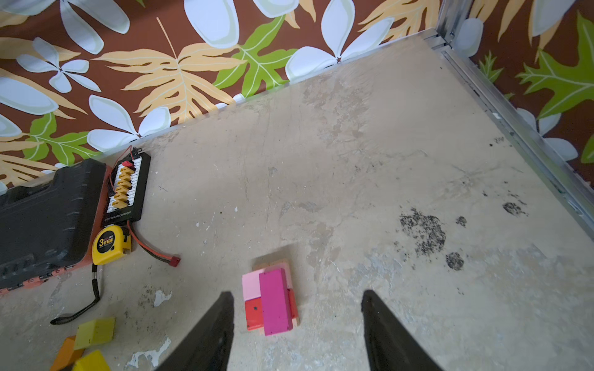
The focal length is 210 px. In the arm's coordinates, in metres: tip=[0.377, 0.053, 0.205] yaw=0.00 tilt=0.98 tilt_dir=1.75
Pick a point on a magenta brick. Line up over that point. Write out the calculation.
Magenta brick: pixel (275, 301)
Spot straight below the gripper: (333, 303)
Error right in the picture ≈ -0.060 m
Error up in the picture ≈ 0.002 m
Picture right, in the arm's axes = (cos(yaw), sin(yaw)) = (cos(0.00), sin(0.00)) = (1.000, 0.000)
Picture up, in the arm's axes = (-sin(yaw), cos(yaw)) = (0.000, 1.000)
Move = error right × picture right + error up × picture up = -0.060 × (1.000, 0.000) + 0.002 × (0.000, 1.000) = (-0.060, 0.002) m
Target = tip + move = (0.377, 0.053) + (-0.060, 0.002) = (0.317, 0.055) m
Distance to move = √((-0.060)² + 0.002²) = 0.060 m
Lined up before the move (within 0.02 m)? 0.060 ≥ 0.02, so no
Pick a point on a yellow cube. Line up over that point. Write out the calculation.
Yellow cube: pixel (94, 332)
Spot straight below the gripper: (333, 303)
Error right in the picture ≈ -0.329 m
Error up in the picture ≈ -0.033 m
Picture right, in the arm's axes = (cos(yaw), sin(yaw)) = (cos(0.00), sin(0.00)) = (1.000, 0.000)
Picture up, in the arm's axes = (-sin(yaw), cos(yaw)) = (0.000, 1.000)
Move = error right × picture right + error up × picture up = -0.329 × (1.000, 0.000) + (-0.033) × (0.000, 1.000) = (-0.329, -0.033) m
Target = tip + move = (0.377, 0.053) + (-0.329, -0.033) = (0.048, 0.020) m
Distance to move = √((-0.329)² + (-0.033)²) = 0.331 m
Lined up before the move (within 0.02 m)? 0.331 ≥ 0.02, so no
